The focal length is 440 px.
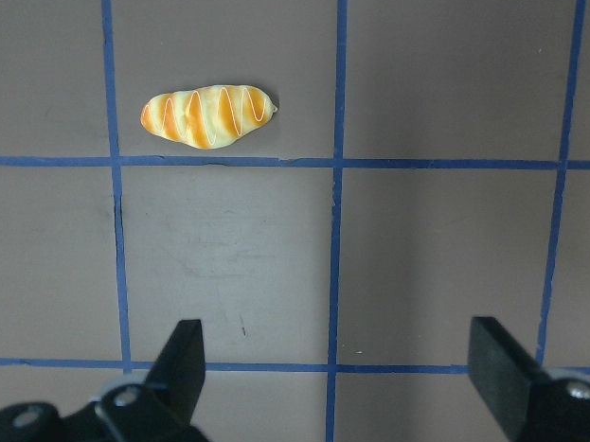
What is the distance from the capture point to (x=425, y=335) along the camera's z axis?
500mm

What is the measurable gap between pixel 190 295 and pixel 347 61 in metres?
0.304

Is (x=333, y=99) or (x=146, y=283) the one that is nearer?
(x=333, y=99)

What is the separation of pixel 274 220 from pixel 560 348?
1.171 ft

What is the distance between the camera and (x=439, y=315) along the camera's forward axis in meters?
0.495

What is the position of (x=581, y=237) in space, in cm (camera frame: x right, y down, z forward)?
(31.2, 1.8, 47.3)

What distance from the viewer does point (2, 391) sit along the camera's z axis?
53.0 centimetres

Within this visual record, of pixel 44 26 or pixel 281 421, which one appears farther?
pixel 281 421

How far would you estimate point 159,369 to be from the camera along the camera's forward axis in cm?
11.2

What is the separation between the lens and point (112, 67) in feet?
1.502

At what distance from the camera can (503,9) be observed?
43.5 centimetres

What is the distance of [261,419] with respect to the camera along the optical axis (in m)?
0.526

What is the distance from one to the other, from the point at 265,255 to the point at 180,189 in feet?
0.380

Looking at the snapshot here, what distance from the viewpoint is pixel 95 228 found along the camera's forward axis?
490mm

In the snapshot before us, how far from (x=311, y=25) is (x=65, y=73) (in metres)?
0.257

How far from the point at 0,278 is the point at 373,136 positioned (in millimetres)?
443

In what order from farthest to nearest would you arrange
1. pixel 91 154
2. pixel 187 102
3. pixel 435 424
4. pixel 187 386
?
1. pixel 435 424
2. pixel 91 154
3. pixel 187 102
4. pixel 187 386

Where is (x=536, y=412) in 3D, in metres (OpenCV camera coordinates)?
(0.054, 0.043, 0.098)

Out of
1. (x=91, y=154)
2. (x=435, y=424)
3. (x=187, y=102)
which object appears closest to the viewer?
(x=187, y=102)

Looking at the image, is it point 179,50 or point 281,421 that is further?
point 281,421

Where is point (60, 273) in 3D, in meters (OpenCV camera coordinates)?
(-0.262, 0.058, 0.501)

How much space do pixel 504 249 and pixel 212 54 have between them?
0.372 m

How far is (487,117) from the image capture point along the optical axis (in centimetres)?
45.4
